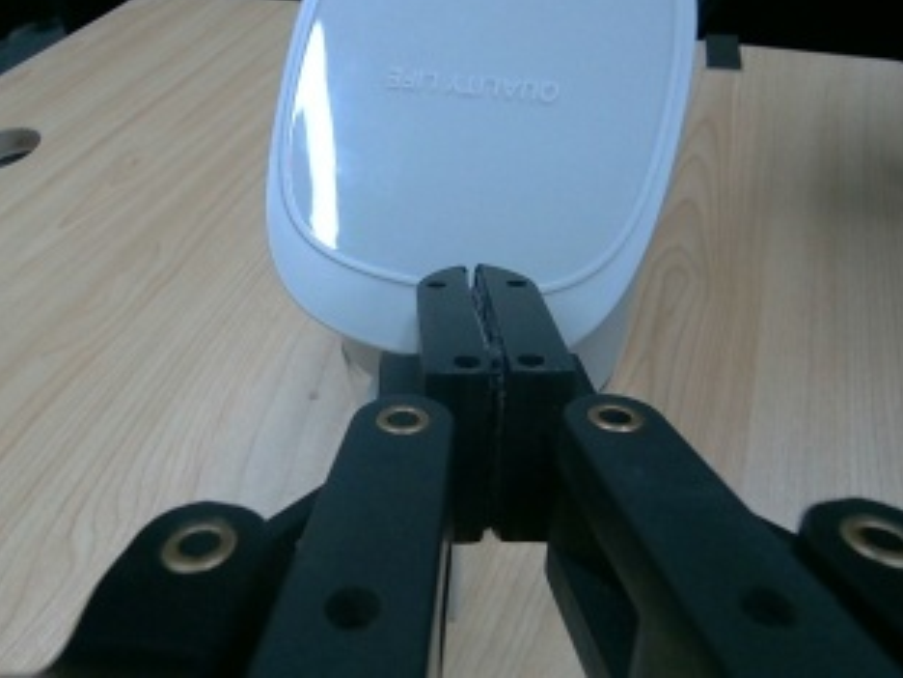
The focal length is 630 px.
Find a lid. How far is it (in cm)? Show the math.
Position in the image: (484, 128)
Endpoints: (273, 126), (667, 187)
Apparent span = sqrt((667 - 273)^2 + (187 - 126)^2) = 399 px
Actual span: about 9.6 cm
Depth = focal length * actual span / apparent span = 630 * 9.6 / 399 = 15.2 cm
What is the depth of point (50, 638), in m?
0.187
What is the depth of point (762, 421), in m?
0.221
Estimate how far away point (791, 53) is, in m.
0.405
